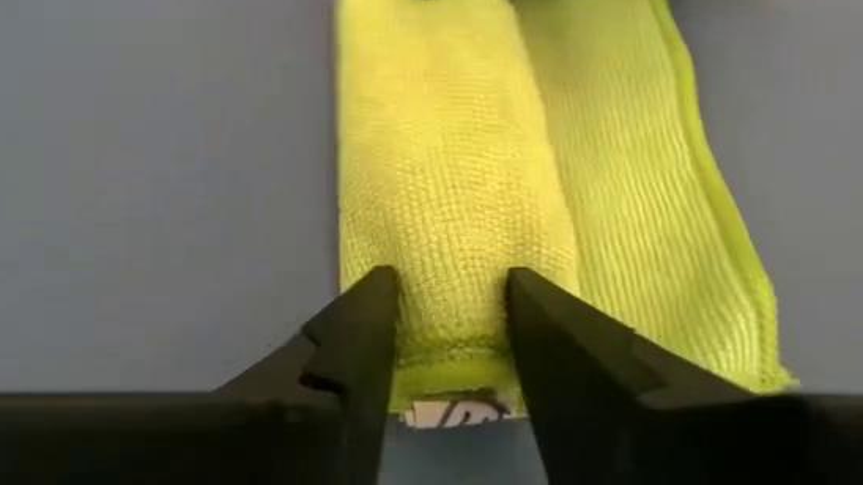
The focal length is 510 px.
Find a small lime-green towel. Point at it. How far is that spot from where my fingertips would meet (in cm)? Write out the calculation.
Where the fingertips would meet: pixel (446, 292), depth ≈ 10.9 cm
Small lime-green towel: pixel (525, 159), depth ≈ 12.8 cm
Forward = object depth − fingertip depth = 12.8 − 10.9 = 1.9 cm
Right of the fingertips ≈ 2.2 cm
Down from the fingertips ≈ -3.0 cm
Total distance = √(forward² + right² + down²) = √(1.9² + 2.2² + (-3.0)²) = 4.2 cm
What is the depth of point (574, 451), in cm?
7.3
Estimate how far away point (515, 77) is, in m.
0.14
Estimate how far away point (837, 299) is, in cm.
12.7
